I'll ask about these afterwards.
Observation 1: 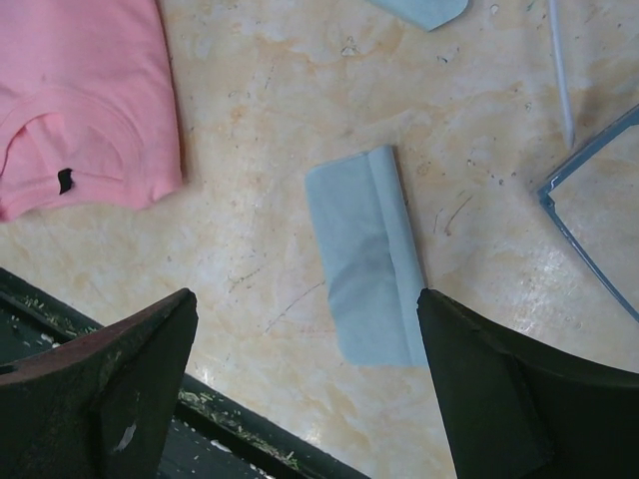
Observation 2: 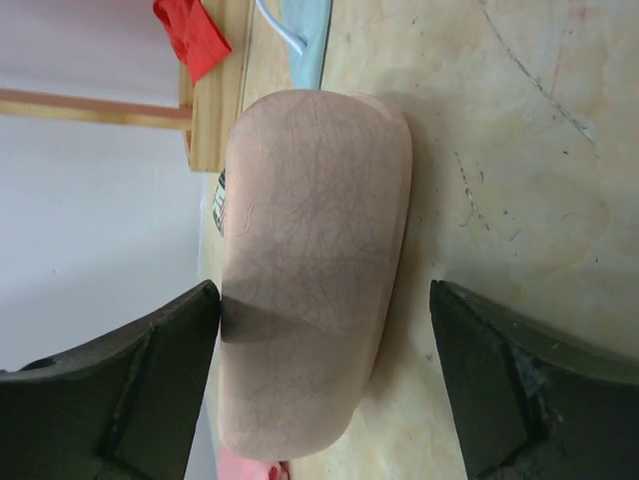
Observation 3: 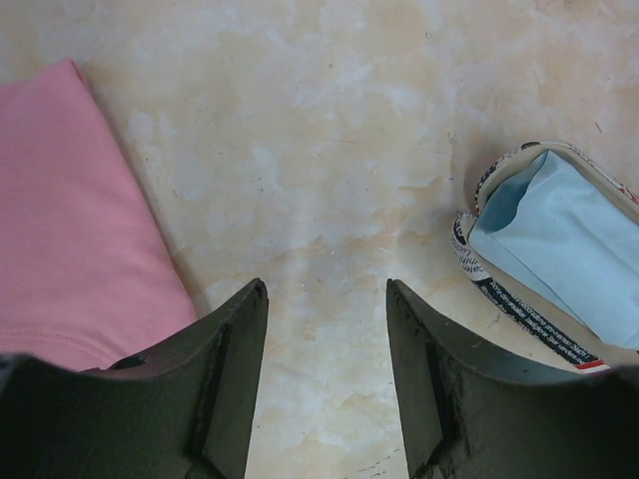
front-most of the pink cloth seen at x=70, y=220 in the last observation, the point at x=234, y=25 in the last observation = pink cloth seen at x=70, y=220 in the last observation
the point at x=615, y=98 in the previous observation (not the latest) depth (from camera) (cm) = 9.5
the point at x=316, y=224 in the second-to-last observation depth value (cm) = 13.5
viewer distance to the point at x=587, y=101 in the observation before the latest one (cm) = 10.1
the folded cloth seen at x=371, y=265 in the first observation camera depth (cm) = 25.0
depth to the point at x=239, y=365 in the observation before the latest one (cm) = 14.7
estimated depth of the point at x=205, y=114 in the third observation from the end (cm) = 28.2
